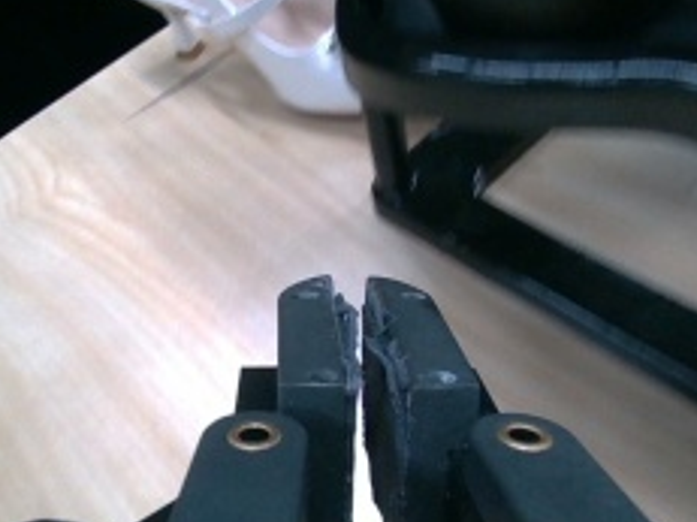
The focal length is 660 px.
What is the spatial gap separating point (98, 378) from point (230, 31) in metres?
0.191

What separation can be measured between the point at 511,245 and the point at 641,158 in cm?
8.0

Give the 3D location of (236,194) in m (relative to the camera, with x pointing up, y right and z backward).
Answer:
(0.035, -0.059, -0.345)

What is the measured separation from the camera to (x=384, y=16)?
22.0 cm

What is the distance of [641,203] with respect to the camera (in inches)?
11.34

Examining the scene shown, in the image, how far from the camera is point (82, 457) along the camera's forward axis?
0.855 ft

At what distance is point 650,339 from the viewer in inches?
9.31

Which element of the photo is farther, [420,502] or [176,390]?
[176,390]

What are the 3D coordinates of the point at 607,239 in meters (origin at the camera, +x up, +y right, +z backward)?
(0.008, 0.106, -0.279)

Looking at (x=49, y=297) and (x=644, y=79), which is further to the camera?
(x=49, y=297)

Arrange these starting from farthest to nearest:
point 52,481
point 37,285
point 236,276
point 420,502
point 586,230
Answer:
point 37,285
point 236,276
point 586,230
point 52,481
point 420,502

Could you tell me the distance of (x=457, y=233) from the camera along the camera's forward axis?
0.934ft

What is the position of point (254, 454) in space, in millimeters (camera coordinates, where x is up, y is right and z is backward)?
(-20, -10, -67)

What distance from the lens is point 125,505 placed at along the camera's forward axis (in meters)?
0.243

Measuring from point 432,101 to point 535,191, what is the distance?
11.9 cm

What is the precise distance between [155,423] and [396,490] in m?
0.208

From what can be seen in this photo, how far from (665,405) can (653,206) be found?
0.093m

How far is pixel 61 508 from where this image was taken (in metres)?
0.247

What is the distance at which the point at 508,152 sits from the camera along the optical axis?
0.313 meters

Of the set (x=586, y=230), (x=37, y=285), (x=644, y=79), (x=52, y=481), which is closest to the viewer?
(x=644, y=79)

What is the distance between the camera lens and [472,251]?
0.913 feet

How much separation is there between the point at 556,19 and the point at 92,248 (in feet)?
0.845

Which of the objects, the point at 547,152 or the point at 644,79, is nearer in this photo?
the point at 644,79
